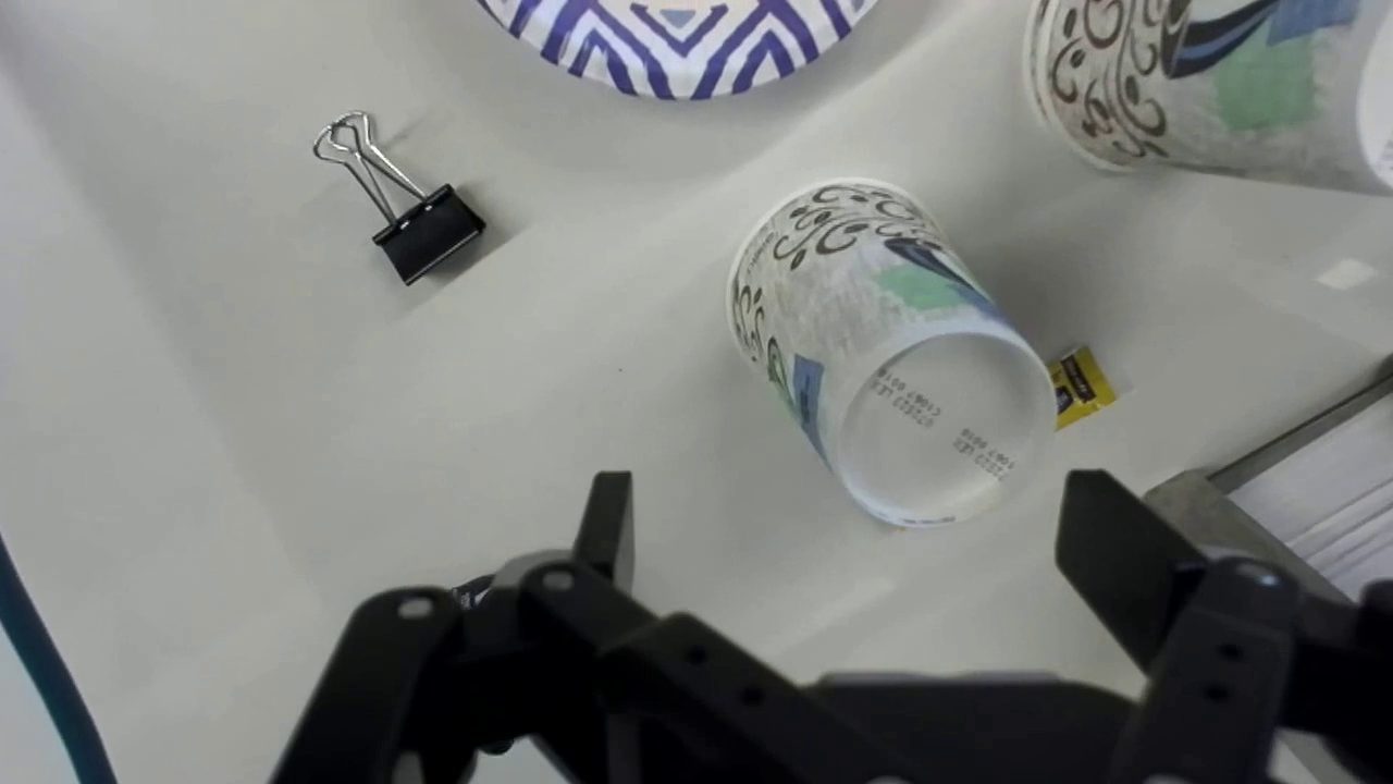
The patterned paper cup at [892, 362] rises 4.4 inches from the table.
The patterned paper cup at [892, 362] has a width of 2.5 inches.
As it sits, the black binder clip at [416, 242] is 0.8 inches tall.
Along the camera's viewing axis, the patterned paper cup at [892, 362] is 8.2 inches out.
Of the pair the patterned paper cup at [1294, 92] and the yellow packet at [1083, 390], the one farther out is the yellow packet.
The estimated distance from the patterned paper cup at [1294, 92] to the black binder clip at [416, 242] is 9.9 inches.
